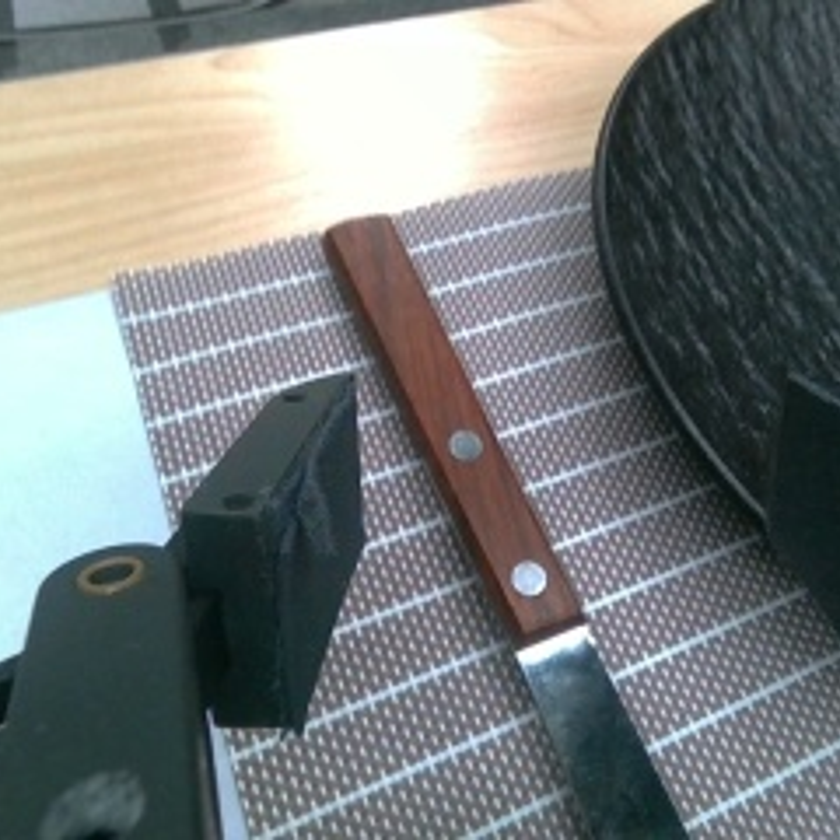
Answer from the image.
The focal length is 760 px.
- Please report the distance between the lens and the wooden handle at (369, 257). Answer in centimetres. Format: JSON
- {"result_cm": 16.1}
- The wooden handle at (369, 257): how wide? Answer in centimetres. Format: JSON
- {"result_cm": 1.3}
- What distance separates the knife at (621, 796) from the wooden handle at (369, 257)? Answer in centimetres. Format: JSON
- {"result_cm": 11.3}
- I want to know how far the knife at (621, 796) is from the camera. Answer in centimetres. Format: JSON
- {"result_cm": 12.2}
